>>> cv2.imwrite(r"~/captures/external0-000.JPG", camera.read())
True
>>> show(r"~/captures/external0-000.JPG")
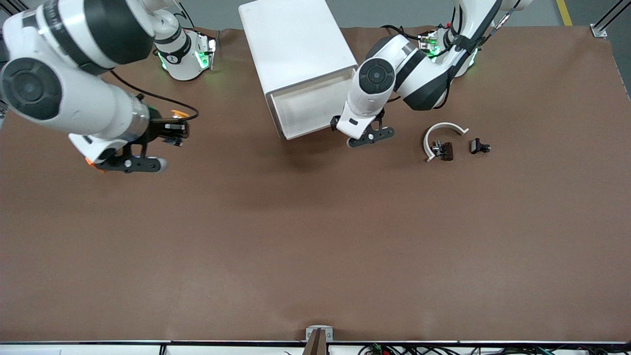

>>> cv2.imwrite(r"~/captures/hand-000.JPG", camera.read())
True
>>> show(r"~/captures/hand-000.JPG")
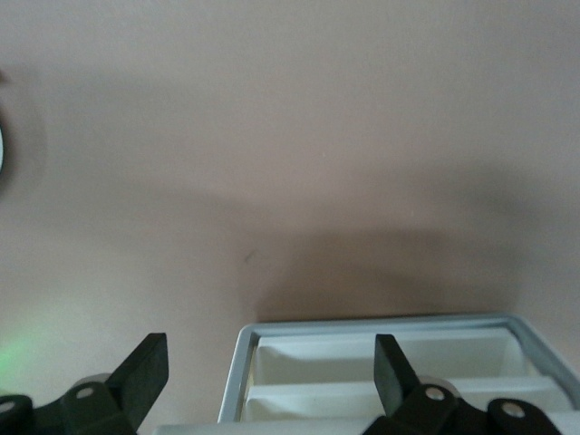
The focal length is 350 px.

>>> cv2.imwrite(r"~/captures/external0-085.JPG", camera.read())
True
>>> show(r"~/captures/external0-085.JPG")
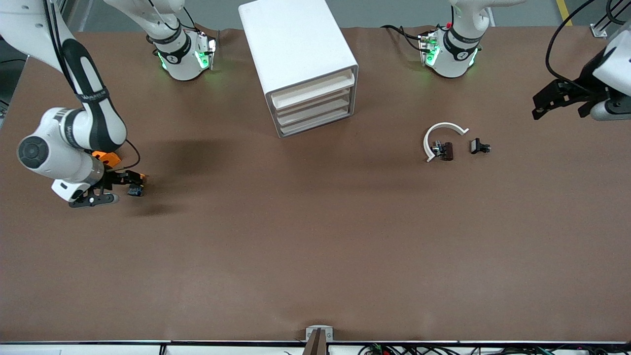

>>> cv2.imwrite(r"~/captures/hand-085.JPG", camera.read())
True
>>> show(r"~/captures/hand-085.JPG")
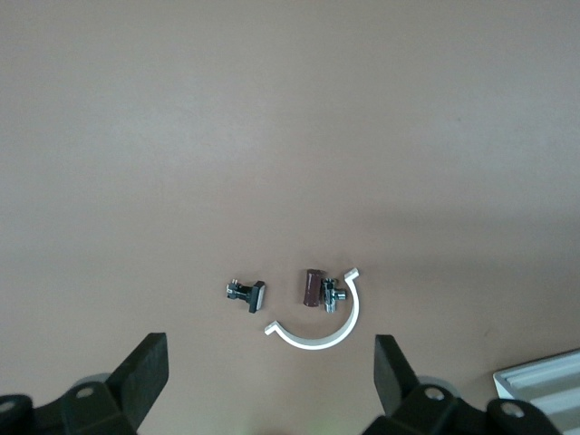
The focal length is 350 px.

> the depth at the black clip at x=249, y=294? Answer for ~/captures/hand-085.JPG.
around 61.5 cm
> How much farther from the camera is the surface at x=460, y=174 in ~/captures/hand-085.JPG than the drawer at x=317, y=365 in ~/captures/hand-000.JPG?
23.6 cm
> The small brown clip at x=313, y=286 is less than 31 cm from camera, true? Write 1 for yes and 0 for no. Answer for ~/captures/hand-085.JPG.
0
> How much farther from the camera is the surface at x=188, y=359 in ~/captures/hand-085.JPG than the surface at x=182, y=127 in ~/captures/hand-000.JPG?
36.1 cm
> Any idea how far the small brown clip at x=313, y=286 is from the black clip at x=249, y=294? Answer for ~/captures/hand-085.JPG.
around 11.2 cm
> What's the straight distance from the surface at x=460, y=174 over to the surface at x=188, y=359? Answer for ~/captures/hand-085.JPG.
around 59.6 cm
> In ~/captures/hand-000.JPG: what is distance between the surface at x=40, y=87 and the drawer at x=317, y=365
around 35.9 cm
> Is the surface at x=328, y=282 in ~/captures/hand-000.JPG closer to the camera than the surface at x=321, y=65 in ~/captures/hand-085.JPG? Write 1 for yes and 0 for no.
1
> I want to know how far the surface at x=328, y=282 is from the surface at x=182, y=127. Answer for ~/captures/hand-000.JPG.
around 20.0 cm
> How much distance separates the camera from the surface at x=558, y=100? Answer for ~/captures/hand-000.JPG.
around 27.8 cm
